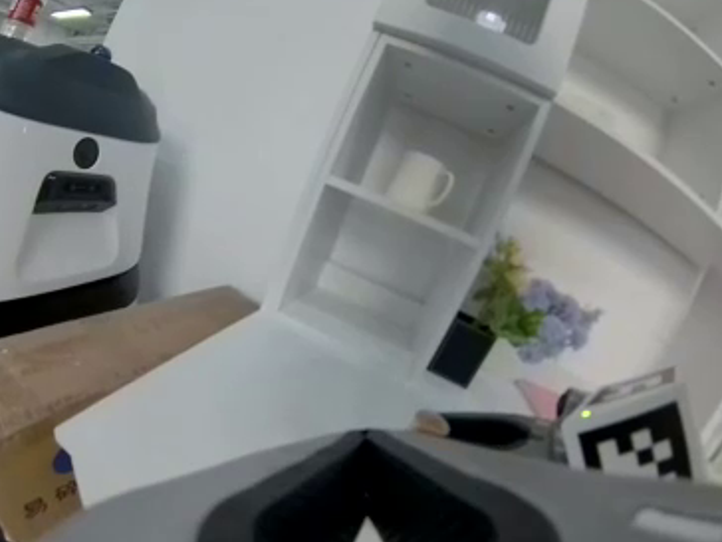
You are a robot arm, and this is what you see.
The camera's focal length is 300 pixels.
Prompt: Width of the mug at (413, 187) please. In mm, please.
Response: about 90 mm

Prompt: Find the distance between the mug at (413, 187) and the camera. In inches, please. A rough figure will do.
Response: about 19 in

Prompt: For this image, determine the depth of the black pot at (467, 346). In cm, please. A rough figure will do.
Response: about 53 cm

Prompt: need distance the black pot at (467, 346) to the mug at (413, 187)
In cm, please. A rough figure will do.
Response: about 30 cm

